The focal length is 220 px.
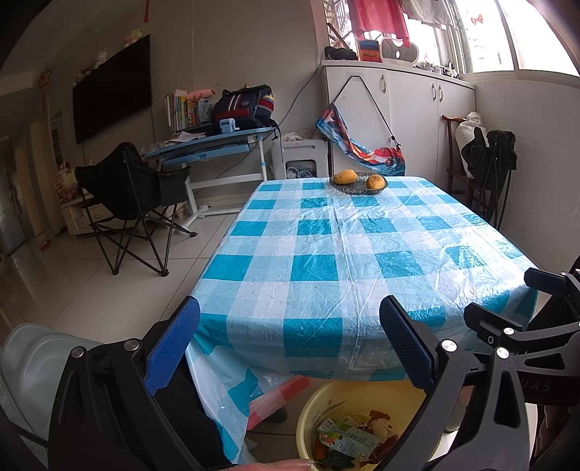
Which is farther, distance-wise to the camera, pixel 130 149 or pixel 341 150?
pixel 341 150

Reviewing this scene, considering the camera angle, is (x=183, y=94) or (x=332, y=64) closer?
(x=332, y=64)

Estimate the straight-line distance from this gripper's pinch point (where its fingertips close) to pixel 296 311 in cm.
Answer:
8.6

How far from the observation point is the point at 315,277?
0.831 ft

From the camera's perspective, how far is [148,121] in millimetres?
1456

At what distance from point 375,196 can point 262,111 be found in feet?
3.03

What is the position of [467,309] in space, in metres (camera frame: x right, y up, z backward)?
(0.127, -0.053, -0.114)

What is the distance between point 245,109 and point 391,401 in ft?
4.32

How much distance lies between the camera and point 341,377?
232 mm

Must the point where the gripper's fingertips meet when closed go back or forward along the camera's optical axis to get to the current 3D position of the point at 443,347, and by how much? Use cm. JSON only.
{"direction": "back", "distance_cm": 7.2}

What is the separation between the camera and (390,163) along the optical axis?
4.163ft

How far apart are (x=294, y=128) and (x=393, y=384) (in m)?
1.58

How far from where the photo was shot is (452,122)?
1107 millimetres

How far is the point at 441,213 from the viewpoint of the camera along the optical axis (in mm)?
369

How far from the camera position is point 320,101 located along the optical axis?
53.94 inches

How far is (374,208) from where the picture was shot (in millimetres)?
418

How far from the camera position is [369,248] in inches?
11.75

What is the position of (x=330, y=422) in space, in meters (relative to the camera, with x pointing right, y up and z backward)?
(0.084, -0.380, -0.331)

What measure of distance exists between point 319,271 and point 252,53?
169.4cm

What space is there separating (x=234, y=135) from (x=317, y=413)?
3.883 ft

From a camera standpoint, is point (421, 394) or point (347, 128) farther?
point (347, 128)

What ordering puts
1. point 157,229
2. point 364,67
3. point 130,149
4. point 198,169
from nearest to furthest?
point 130,149 → point 364,67 → point 157,229 → point 198,169

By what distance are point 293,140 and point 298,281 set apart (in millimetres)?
1270

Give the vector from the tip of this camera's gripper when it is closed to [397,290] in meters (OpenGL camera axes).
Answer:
(0.117, -0.024, -0.084)

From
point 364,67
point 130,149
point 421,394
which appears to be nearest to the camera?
point 421,394

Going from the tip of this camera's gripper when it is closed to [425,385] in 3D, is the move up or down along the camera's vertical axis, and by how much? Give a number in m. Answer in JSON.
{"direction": "down", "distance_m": 0.018}

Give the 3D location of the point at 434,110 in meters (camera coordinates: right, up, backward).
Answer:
(1.005, 0.864, -1.121)
